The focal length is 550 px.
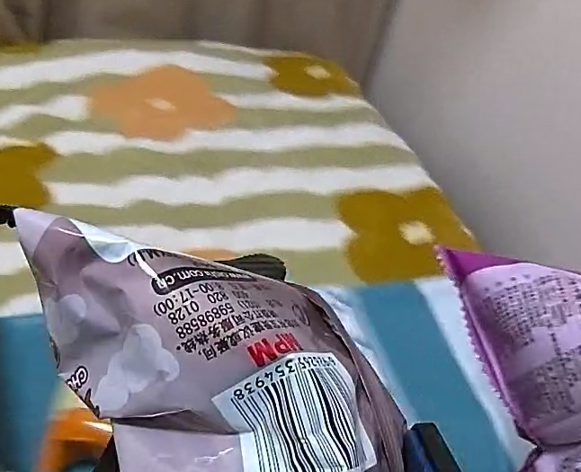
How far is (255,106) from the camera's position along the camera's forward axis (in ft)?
3.65

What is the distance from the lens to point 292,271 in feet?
2.58

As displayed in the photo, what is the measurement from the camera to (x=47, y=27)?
1.22 metres

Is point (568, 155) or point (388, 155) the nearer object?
point (568, 155)

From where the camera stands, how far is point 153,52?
1.16m

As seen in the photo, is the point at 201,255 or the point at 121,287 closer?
the point at 121,287

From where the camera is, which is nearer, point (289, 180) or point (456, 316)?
point (456, 316)

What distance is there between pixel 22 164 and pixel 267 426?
33.49 inches

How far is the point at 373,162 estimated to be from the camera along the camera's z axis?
1045 millimetres

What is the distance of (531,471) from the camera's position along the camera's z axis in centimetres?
18.0

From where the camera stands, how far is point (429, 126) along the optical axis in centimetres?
127.4

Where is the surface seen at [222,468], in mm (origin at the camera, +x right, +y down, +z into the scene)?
(-12, 41, 92)

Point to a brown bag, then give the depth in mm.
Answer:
(254,426), 96 mm

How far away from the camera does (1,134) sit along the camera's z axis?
863 millimetres

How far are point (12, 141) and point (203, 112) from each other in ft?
1.22

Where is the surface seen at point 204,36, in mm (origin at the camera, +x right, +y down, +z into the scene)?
(-223, -533, 1392)

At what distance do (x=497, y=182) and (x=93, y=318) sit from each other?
1089 mm

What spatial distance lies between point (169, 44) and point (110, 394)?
1.23 m
